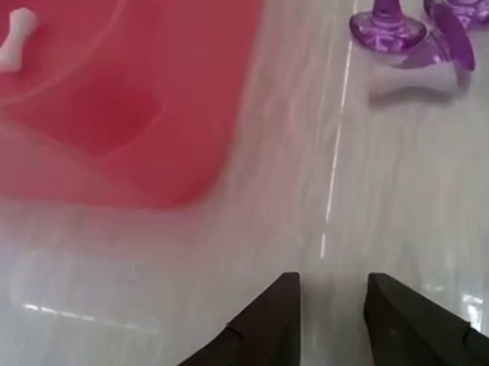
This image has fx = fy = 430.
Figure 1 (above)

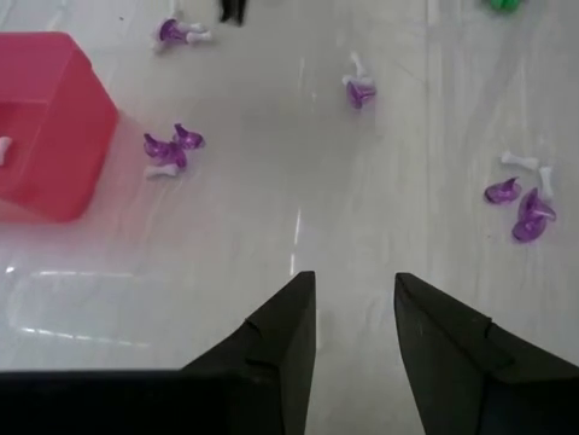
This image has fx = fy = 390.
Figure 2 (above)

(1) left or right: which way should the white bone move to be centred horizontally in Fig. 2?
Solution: left
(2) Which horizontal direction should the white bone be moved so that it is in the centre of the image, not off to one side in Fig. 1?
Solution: right
